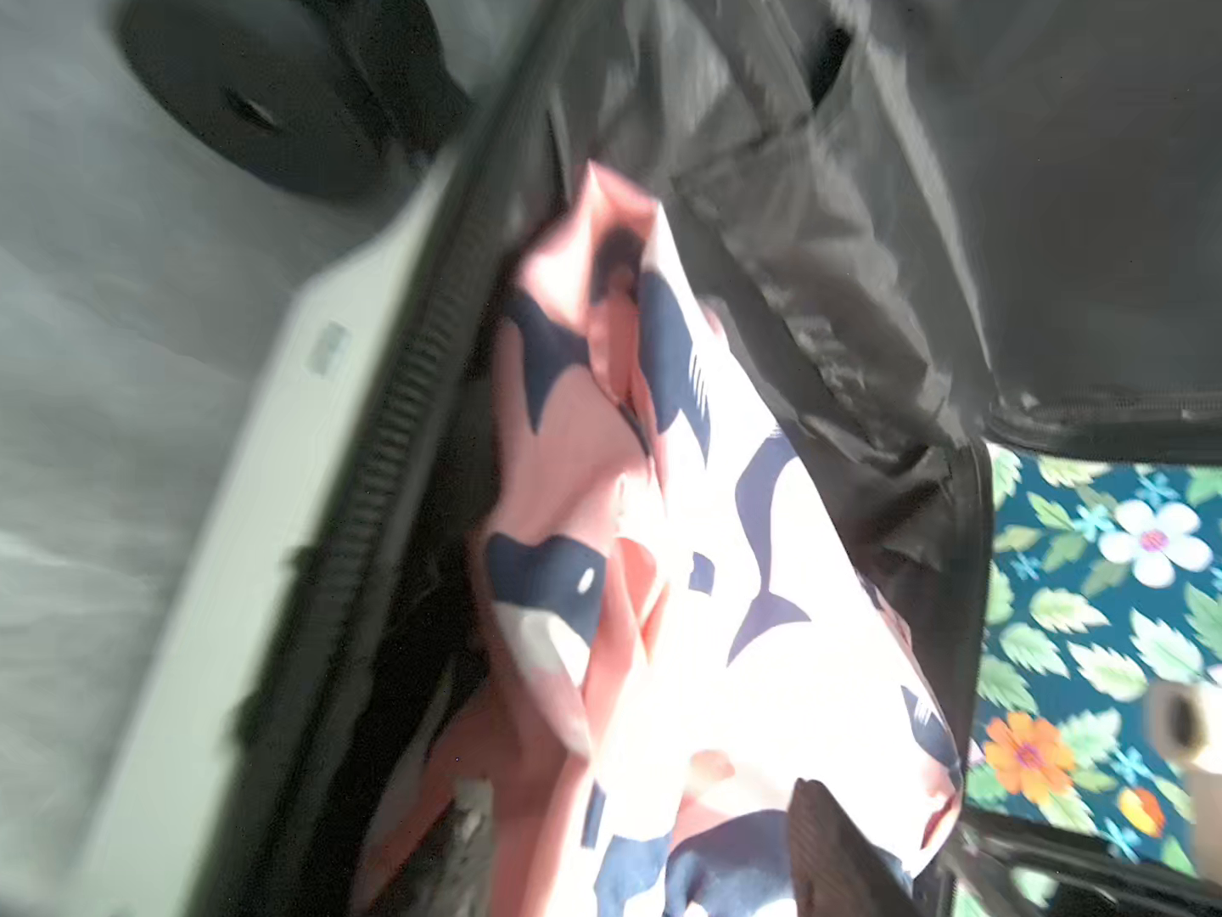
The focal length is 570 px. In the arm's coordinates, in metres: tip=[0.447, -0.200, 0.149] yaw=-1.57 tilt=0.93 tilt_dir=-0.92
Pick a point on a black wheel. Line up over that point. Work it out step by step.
Black wheel: pixel (236, 53)
Where the gripper would land: (348, 668)
Gap right in the picture ≈ -0.040 m
Gap up in the picture ≈ 0.152 m
Picture right, in the arm's axes = (cos(yaw), sin(yaw)) = (cos(-1.57), sin(-1.57)) = (0.001, -1.000)
Picture up, in the arm's axes = (-sin(yaw), cos(yaw)) = (1.000, 0.001)
Move = gap right × picture right + gap up × picture up = -0.040 × (0.001, -1.000) + 0.152 × (1.000, 0.001) = (0.152, 0.040) m
Target = tip + move = (0.447, -0.200) + (0.152, 0.040) = (0.599, -0.160) m
Distance to move = √(0.152² + 0.040²) = 0.157 m
Lined up before moving (within 0.02 m)? 0.157 ≥ 0.02, so no
